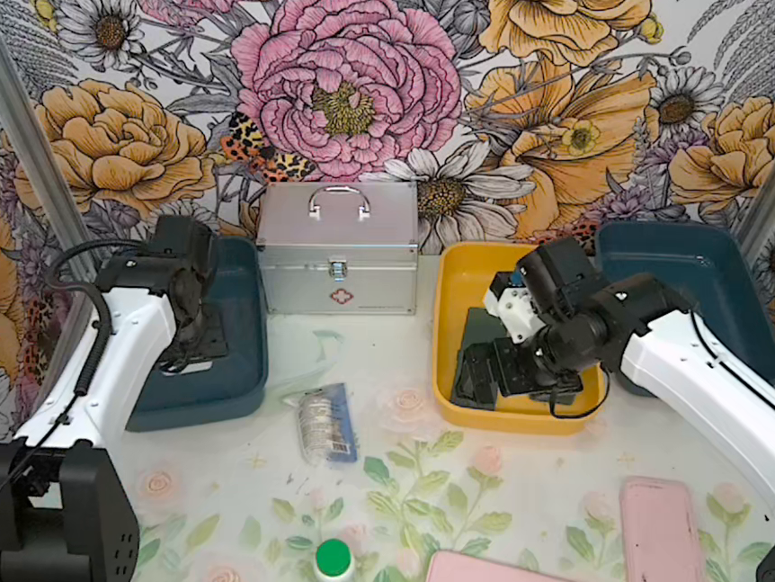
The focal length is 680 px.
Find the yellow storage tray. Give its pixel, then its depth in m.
(457, 283), 1.181 m
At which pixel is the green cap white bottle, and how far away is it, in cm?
(334, 563), 79.1 cm
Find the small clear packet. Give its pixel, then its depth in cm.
(326, 432), 98.4 cm
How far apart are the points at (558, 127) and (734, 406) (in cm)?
67.0
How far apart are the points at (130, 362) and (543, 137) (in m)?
0.77
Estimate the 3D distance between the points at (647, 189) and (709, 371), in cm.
71.3
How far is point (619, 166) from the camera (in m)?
1.13
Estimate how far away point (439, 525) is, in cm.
92.1
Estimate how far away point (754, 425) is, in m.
0.50
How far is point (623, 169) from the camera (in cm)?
113.5
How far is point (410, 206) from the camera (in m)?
1.10
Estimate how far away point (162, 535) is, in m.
0.91
